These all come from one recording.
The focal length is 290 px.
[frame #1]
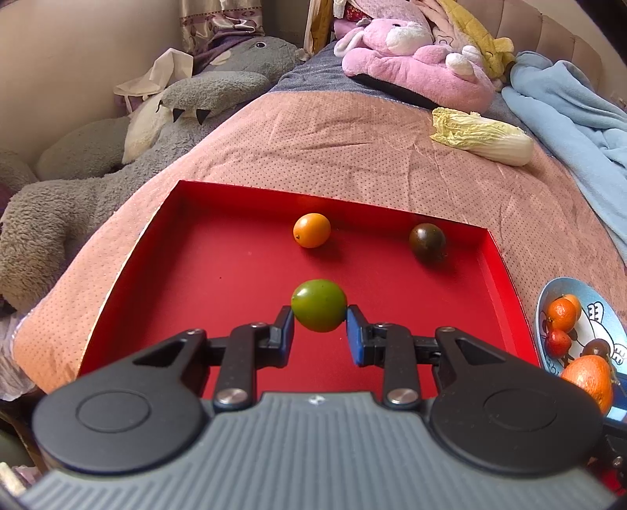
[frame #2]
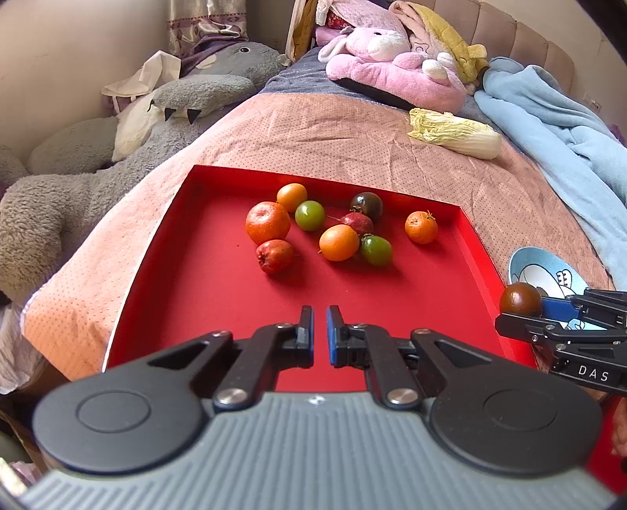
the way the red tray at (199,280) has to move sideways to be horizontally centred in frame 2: right.
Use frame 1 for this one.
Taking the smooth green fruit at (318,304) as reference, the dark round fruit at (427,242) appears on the right side in the photo.
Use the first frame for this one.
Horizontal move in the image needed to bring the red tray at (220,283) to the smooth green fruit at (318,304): right.
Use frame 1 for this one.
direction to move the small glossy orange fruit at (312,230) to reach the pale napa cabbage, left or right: right
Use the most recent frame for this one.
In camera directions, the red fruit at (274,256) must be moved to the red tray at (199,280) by 0.065 m left, 0.021 m down and 0.005 m back.
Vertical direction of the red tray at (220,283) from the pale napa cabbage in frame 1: down
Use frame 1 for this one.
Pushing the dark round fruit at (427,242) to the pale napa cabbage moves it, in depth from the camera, farther
